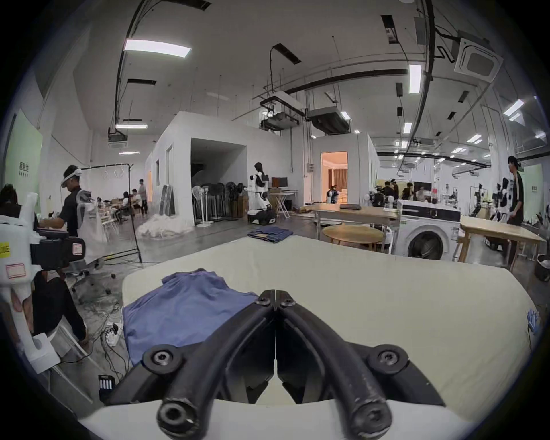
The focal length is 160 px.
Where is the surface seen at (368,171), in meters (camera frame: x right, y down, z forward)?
(3.442, -1.780, 5.198)

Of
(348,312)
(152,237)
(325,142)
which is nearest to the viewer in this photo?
(348,312)

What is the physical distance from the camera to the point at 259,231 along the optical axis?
1.20 meters

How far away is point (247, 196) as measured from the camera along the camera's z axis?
16.879ft

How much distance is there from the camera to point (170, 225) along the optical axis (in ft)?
10.00

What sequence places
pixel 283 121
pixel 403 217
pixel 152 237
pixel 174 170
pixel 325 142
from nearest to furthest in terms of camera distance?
pixel 403 217 < pixel 152 237 < pixel 174 170 < pixel 283 121 < pixel 325 142

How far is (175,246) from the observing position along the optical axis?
2497 millimetres

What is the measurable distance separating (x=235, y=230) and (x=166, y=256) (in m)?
1.68

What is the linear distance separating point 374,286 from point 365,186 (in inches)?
231.63

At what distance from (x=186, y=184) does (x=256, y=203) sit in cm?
187.4

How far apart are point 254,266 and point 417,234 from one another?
1298mm

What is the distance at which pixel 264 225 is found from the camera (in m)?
3.92

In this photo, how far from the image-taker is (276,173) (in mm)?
5931

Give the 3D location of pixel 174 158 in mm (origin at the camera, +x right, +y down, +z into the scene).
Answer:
(-2459, -1501, 3303)

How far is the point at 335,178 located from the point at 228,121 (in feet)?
16.00

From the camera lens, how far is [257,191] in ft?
12.99

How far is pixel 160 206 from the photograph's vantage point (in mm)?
3509

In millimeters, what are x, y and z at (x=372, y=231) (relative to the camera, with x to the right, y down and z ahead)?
(1168, 141, 1731)

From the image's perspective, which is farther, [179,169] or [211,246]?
[179,169]

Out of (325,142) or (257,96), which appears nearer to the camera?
(257,96)

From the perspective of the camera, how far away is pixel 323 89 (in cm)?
507.1

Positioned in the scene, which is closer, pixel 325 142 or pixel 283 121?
pixel 283 121

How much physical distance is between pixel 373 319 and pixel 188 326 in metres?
0.53
